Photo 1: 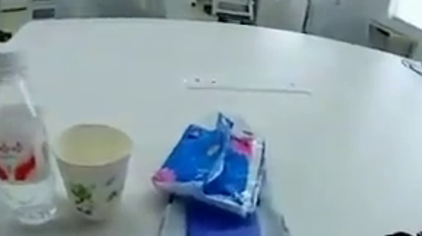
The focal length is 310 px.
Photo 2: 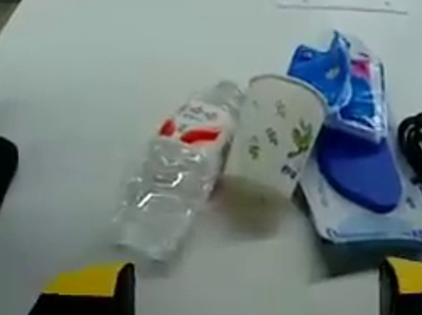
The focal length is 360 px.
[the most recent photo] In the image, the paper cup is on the right.
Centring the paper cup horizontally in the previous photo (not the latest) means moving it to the right.
